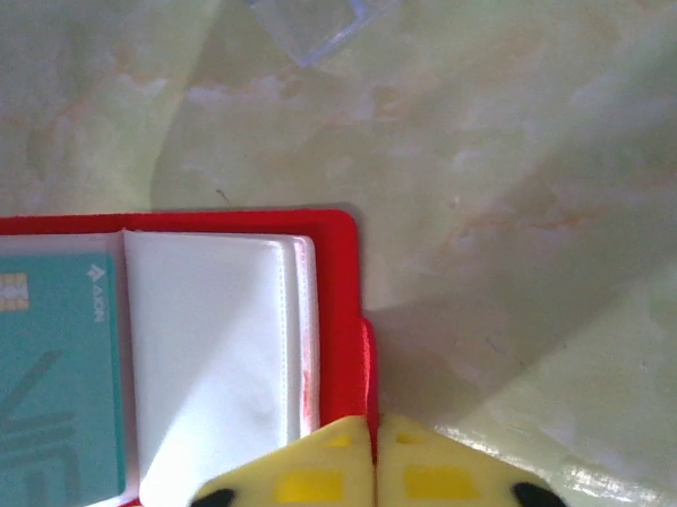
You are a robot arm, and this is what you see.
Q1. Say whether the teal-green credit card located at (x=57, y=368) is less than 4.1cm from the pincer tips. Write 1 for yes and 0 for no.
A1. 0

